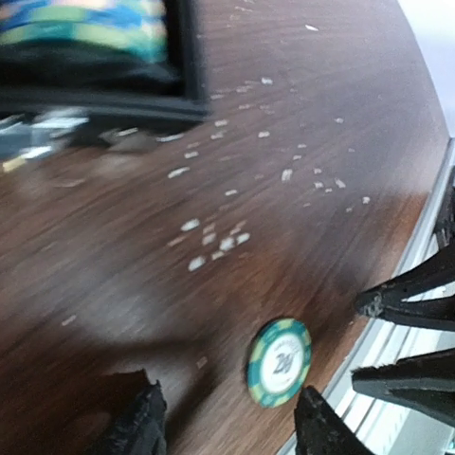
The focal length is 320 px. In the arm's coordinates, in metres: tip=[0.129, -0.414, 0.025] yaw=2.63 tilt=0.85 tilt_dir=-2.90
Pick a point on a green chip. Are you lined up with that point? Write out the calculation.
Green chip: at (280, 359)
Spot straight below the gripper: (198, 387)
Error right in the picture ≈ 0.041 m
Error up in the picture ≈ 0.003 m
Picture right, in the arm's axes = (cos(yaw), sin(yaw)) = (cos(2.63), sin(2.63)) = (-0.872, 0.490)
Picture up, in the arm's axes = (-sin(yaw), cos(yaw)) = (-0.490, -0.872)
Move = error right × picture right + error up × picture up = 0.041 × (-0.872, 0.490) + 0.003 × (-0.490, -0.872) = (-0.037, 0.017) m
New position = tip + move = (0.129, -0.414) + (-0.037, 0.017) = (0.092, -0.397) m
Length of the move = √((-0.037)² + 0.017²) = 0.041 m
Lined up (within 0.02 m)? 0.041 ≥ 0.02, so no
